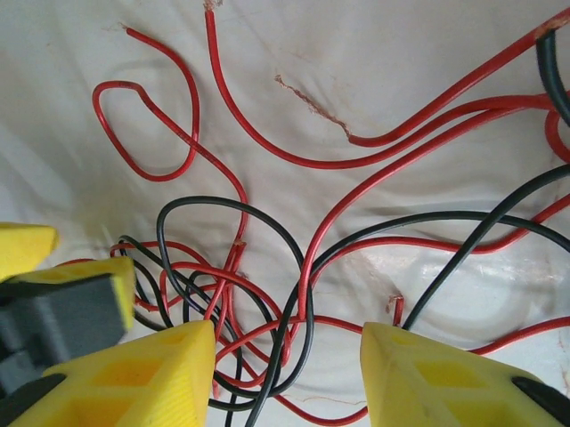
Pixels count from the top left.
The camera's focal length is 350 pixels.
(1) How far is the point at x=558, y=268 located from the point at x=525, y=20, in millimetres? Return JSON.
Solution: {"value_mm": 85}
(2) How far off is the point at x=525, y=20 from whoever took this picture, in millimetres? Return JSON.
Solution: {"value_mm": 107}
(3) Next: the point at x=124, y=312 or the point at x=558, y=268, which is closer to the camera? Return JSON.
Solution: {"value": "point at x=558, y=268"}
